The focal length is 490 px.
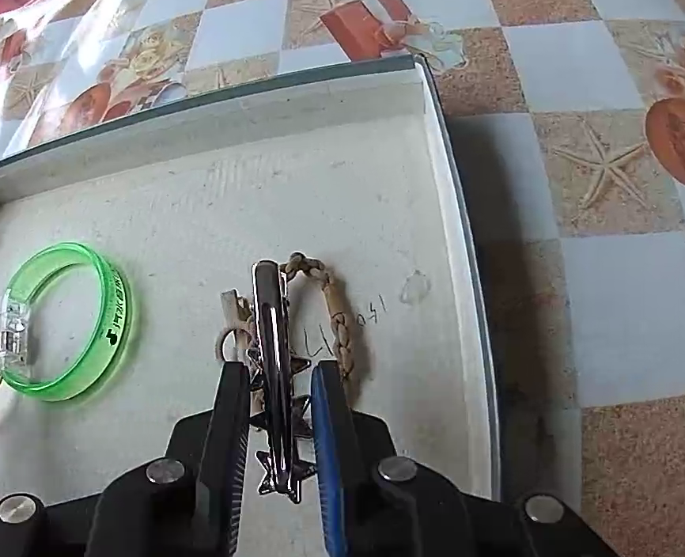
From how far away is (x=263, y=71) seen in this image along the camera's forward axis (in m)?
0.254

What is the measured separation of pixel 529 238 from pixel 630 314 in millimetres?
51

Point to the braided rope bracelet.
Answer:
[338,318]

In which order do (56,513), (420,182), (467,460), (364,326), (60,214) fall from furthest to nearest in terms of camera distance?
(60,214), (420,182), (364,326), (467,460), (56,513)

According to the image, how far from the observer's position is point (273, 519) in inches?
6.04

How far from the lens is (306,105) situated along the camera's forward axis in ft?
0.689

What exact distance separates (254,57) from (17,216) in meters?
0.175

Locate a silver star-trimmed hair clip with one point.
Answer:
[278,373]

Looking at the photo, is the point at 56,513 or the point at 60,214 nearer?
the point at 56,513

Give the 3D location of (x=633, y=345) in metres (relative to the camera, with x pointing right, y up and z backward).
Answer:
(0.109, -0.025, -0.157)

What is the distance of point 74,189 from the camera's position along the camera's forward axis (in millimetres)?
243

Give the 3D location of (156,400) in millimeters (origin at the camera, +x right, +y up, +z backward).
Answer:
(-73, -50, -179)

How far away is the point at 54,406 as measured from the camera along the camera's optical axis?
0.187 m

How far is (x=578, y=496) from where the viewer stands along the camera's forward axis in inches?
5.53

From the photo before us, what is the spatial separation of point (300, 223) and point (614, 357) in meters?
0.137

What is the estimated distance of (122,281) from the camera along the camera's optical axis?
203 millimetres

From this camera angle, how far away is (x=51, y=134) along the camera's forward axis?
0.911 feet

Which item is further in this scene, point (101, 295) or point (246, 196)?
point (246, 196)
